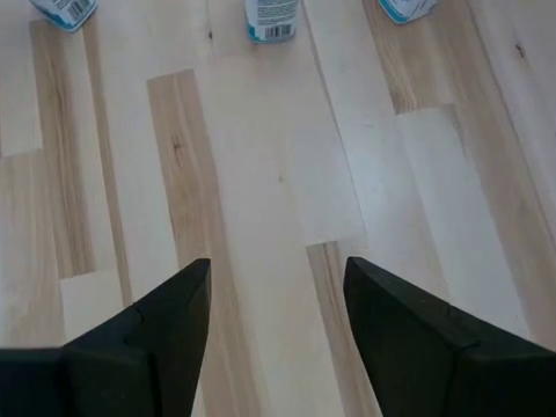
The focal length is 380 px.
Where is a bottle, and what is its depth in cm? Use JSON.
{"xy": [266, 27], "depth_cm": 26.9}
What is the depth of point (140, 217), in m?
0.27
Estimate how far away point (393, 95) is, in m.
0.28
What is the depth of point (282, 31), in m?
0.28
